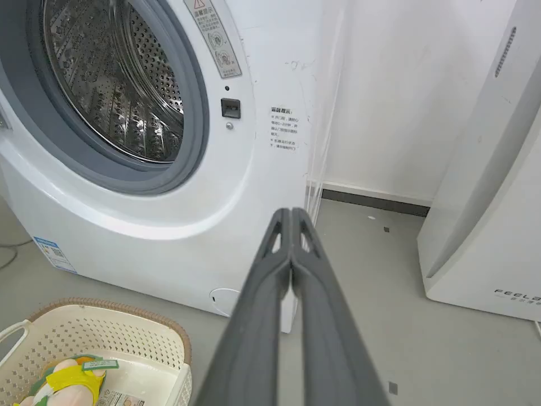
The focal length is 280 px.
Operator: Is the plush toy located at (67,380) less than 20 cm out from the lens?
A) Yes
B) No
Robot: B)
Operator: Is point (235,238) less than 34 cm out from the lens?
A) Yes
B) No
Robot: B)
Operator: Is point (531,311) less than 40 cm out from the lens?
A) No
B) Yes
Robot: A)
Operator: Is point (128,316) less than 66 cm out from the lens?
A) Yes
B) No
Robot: A)
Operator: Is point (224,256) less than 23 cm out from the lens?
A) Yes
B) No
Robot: B)
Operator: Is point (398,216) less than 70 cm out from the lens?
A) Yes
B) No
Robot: B)
